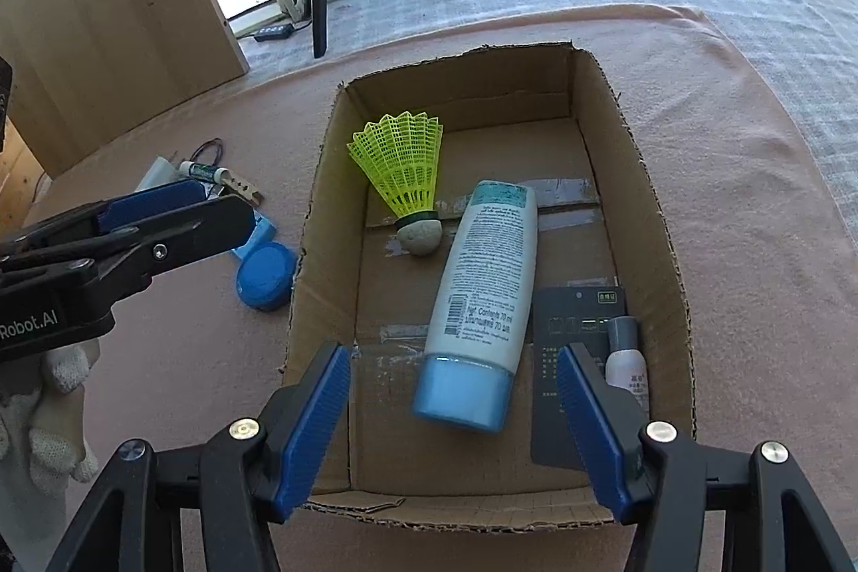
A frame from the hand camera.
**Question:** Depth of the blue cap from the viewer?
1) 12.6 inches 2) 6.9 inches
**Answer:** 2

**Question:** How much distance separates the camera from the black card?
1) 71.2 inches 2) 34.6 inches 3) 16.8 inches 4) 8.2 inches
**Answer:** 4

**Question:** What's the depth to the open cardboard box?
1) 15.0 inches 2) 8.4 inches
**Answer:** 2

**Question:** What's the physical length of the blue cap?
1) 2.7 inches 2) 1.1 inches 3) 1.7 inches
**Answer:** 3

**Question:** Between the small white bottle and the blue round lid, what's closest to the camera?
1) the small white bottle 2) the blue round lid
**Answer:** 1

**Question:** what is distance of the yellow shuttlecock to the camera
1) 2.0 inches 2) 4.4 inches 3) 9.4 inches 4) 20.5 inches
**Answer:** 3

